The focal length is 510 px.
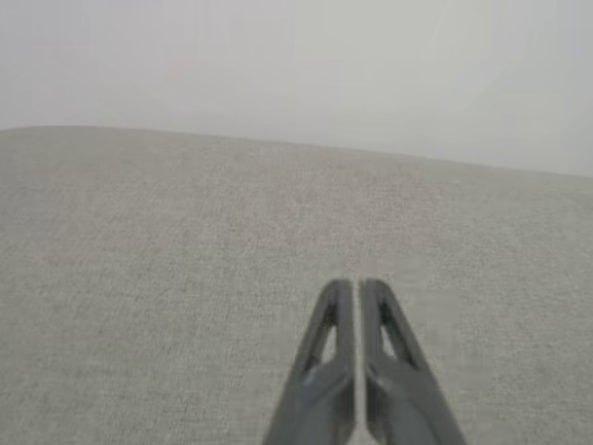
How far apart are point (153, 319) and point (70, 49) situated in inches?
18.53

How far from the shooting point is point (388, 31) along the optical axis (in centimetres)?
58.0

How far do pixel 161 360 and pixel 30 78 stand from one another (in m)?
0.53

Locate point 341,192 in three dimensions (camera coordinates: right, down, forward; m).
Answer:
(0.035, -0.024, 0.394)

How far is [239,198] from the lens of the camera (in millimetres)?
380

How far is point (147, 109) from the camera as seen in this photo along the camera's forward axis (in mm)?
656

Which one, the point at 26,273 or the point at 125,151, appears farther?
the point at 125,151

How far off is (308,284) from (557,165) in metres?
0.52

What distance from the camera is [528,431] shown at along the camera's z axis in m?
0.22

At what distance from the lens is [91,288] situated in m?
0.29

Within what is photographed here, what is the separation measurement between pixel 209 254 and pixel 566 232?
0.26 m

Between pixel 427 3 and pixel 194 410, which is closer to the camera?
pixel 194 410

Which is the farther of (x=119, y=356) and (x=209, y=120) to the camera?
(x=209, y=120)

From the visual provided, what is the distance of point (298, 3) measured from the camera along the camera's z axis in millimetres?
572

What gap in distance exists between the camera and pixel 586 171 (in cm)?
66.4

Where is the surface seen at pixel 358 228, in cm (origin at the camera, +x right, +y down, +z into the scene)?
(4.3, 0.4, 34.9)

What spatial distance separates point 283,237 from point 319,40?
0.34 metres

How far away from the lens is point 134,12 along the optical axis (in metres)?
0.59

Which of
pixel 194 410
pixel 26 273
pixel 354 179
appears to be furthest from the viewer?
pixel 354 179

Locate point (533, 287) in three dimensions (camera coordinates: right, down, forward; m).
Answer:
(0.145, 0.040, 0.298)

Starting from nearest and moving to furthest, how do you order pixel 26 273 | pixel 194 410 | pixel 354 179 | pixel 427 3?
pixel 194 410
pixel 26 273
pixel 354 179
pixel 427 3

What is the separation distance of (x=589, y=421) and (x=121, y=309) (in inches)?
9.43

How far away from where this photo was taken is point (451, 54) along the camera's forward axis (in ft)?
1.94
